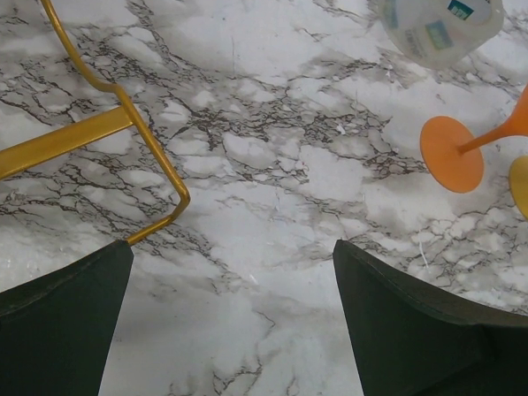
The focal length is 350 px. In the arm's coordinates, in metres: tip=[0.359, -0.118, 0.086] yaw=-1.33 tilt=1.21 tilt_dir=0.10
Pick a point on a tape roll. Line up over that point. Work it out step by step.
Tape roll: pixel (436, 26)
Where the gripper would land: (197, 269)
Gap right in the image ≈ 0.193 m
Gap up in the image ≈ 0.213 m
Image right, in the arm's axes = (cos(yaw), sin(yaw)) = (cos(-1.33), sin(-1.33)) = (0.238, -0.971)
Image up, in the arm's axes = (-sin(yaw), cos(yaw)) = (0.971, 0.238)
Move = gap right * image right + gap up * image up = 0.193 * (0.238, -0.971) + 0.213 * (0.971, 0.238) = (0.253, -0.137) m
Target = tip + move = (0.359, -0.118) + (0.253, -0.137) = (0.612, -0.255) m
Length of the move = sqrt(0.253^2 + (-0.137)^2) = 0.288 m
Lined up already (within 0.02 m)? 0.288 >= 0.02, so no
